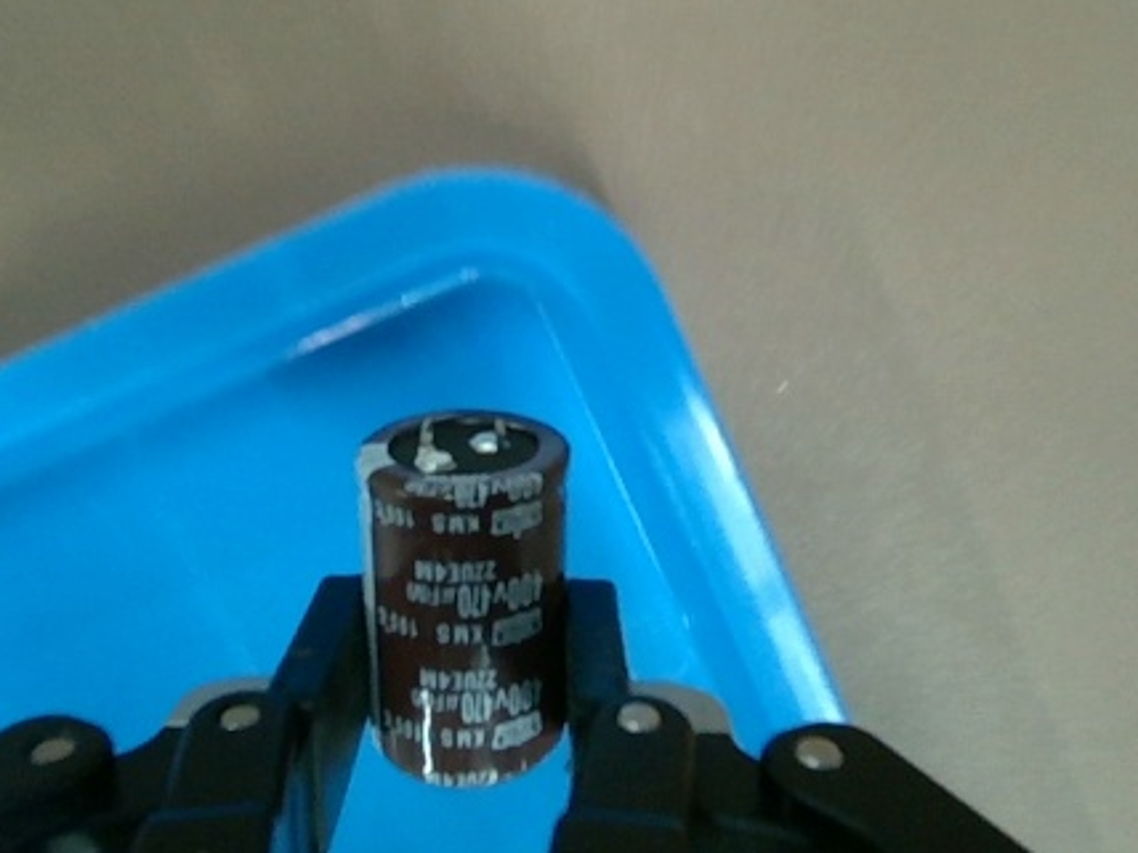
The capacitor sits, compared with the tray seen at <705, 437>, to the left in the photo.
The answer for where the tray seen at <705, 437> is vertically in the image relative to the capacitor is up.
